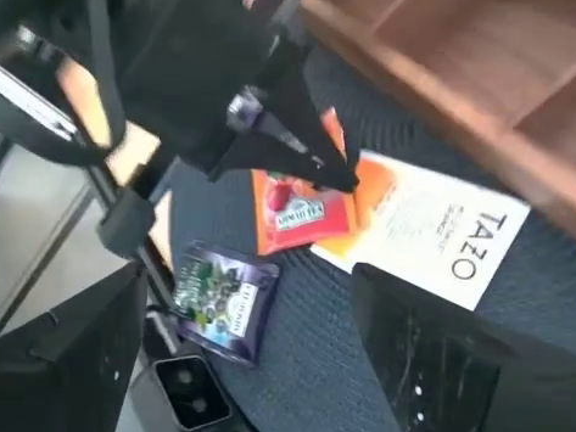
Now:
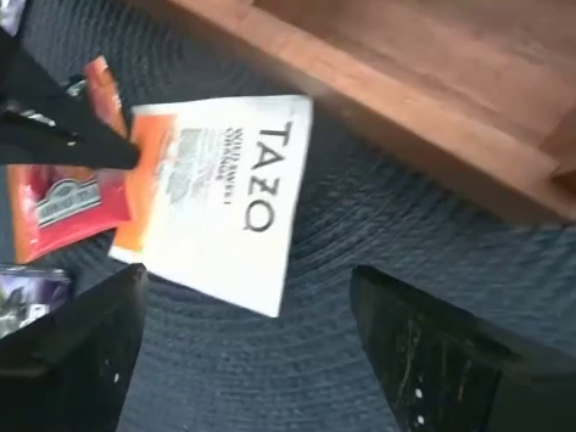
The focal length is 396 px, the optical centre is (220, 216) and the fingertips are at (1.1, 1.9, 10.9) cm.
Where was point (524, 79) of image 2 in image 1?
out of view
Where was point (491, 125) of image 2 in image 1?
out of view
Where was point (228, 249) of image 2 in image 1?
[430, 281]
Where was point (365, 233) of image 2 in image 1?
[546, 302]
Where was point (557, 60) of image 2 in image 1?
out of view
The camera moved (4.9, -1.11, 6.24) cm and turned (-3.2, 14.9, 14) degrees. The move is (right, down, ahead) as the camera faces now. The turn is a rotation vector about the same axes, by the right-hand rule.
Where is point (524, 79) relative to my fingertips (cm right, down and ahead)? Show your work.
In image 1: out of view, so can't triangulate
Depth by eye ~ 10.5 cm
Right of the camera ~ 8.2 cm
Down from the camera ~ -3.7 cm
From the fingertips = (right, down, depth) - fingertips = (8.2, -3.7, 10.5) - (1.1, 1.9, 10.9) = (7.1, -5.6, -0.4) cm
Between the fingers? no
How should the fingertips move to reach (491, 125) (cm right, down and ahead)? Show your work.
In image 1: out of view, so can't triangulate
Depth by eye ~ 10.8 cm
Right of the camera = (x - centre x) * depth / focal length = (491 - 220) * 10.8 / 396 = 7.4 cm
Down from the camera = (y - centre y) * depth / focal length = (125 - 216) * 10.8 / 396 = -2.5 cm
From the fingertips = (right, down, depth) - fingertips = (7.4, -2.5, 10.8) - (1.1, 1.9, 10.9) = (6.3, -4.4, -0.1) cm
Between the fingers? no
